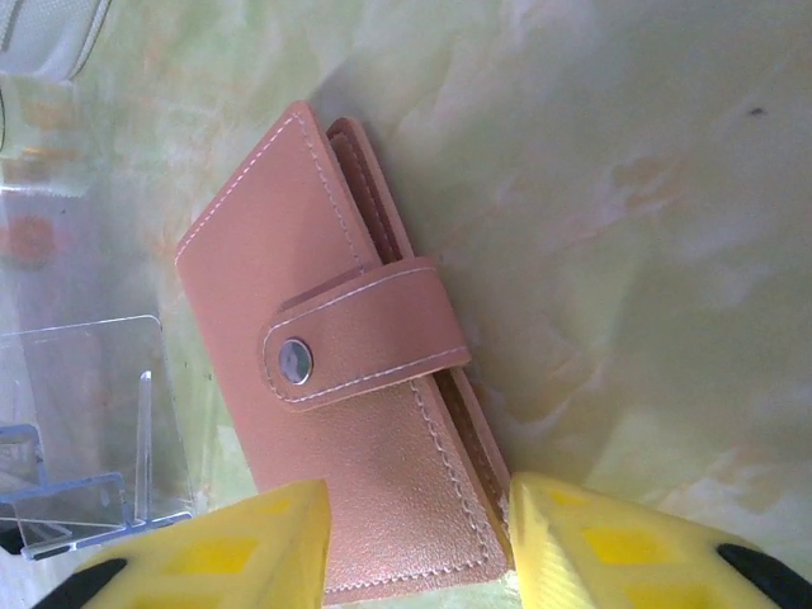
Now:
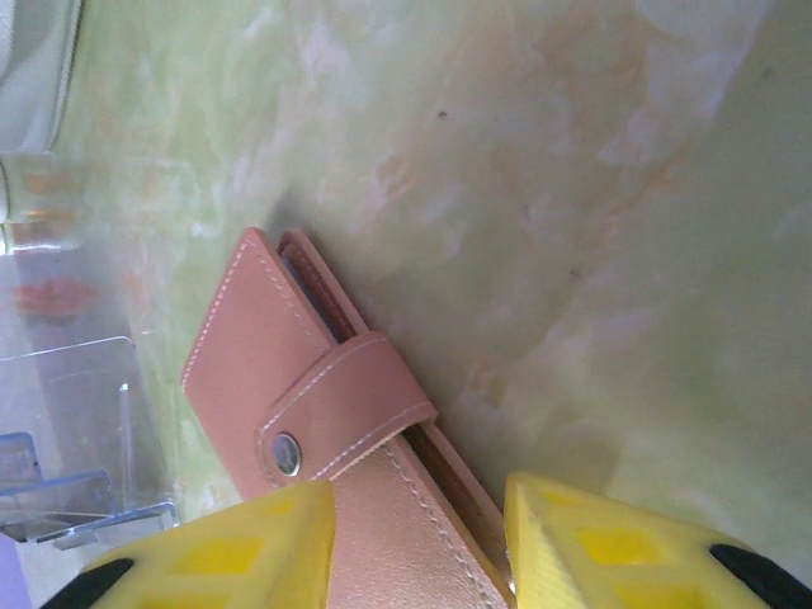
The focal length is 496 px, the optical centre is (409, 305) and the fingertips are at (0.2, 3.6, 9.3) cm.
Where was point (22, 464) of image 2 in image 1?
[22, 463]
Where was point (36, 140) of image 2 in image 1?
[59, 64]
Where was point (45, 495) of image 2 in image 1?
[46, 501]
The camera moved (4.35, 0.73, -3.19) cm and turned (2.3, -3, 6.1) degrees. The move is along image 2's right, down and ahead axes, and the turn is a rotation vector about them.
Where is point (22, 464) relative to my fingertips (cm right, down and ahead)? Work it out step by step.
Same point in image 1: (22, 463)
Lens distortion: small
Without the rotation = (22, 463) rotated by (-2.3, 3, -6.1) degrees = (76, 517)
Shift in x = 76 − 22 = 54 px
Pixels from centre = 76 − 409 = -333 px
Depth = (focal length × move right − pixels from centre × move ahead) / shift = (496 × 4.35 − (-333) × (-3.19)) / 54 = (2157.6 − 1062.27) / 54 = 1095.33 / 54 = 20.3 cm
Right of the camera ≈ -16.1 cm
Down from the camera ≈ 6.7 cm
Offset = (right, down, depth) − fingertips = (-16.1, 6.7, 20.3) − (0.2, 3.6, 9.3) = (-16.3, 3.1, 11.0) cm
Would the fingertips close on that exact spot? no
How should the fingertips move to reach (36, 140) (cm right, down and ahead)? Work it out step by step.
Same point in image 1: (59, 64)
Lens distortion: small
Without the rotation = (59, 64) rotated by (-2.3, 3, -6.1) degrees = (81, 131)
Shift in x = 81 − 36 = 45 px
Pixels from centre = 81 − 409 = -328 px
Depth = (focal length × move right − pixels from centre × move ahead) / shift = (496 × 4.35 − (-328) × (-3.19)) / 45 = (2157.6 − 1046.32) / 45 = 1111.28 / 45 = 24.7 cm
Right of the camera ≈ -18.9 cm
Down from the camera ≈ -8.3 cm
Offset = (right, down, depth) − fingertips = (-18.9, -8.3, 24.7) − (0.2, 3.6, 9.3) = (-19.1, -11.9, 15.4) cm
Would the fingertips close on that exact spot? no
